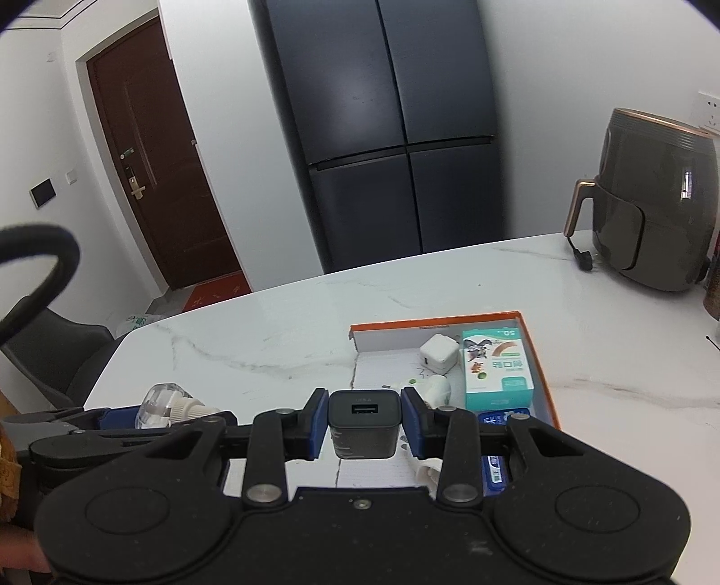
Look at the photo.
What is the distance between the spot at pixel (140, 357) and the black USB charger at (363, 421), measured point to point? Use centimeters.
roughly 65.3 cm
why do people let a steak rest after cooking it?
resting helps the meat hold on to its juices when you cut it.
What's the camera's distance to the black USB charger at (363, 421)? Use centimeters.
roughly 12.0 cm
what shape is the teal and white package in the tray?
it's a rectangular box.
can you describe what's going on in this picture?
a black gripper is holding a small dark block with a slot in its end above a white marbled surface. beyond it there's a shallow box with an orange rim holding a few items, and a dark air fryer sits off to the right. a tall dark fridge and a brown door are in the background.
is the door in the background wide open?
no, it looks closed.
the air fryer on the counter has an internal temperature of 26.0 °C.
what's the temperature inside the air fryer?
26.0 °c
